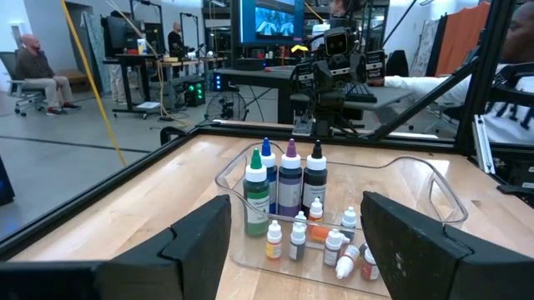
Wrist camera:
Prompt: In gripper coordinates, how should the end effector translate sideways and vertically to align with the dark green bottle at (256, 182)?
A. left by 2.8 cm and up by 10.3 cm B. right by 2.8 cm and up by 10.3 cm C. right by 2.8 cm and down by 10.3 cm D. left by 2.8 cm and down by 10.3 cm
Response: D

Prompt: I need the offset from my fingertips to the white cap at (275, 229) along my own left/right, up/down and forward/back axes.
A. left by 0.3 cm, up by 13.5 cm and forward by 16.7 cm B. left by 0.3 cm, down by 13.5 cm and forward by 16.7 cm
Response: B

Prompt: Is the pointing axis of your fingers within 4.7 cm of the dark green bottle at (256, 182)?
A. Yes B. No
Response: B

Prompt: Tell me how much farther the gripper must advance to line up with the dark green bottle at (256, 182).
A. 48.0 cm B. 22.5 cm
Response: B

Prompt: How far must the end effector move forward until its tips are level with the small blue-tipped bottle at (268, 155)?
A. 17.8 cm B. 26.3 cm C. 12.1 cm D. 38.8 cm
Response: B

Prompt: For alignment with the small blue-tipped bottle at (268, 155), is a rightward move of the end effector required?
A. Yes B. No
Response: B

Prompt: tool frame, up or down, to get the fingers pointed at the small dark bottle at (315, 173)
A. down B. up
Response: A

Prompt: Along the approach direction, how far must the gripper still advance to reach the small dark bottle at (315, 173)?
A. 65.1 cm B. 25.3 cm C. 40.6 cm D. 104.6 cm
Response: B

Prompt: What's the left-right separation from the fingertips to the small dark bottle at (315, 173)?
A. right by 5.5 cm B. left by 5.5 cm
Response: A

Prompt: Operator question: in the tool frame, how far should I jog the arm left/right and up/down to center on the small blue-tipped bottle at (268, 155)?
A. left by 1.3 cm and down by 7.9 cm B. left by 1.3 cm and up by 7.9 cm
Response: A

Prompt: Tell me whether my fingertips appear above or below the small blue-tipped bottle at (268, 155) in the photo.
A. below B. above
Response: A

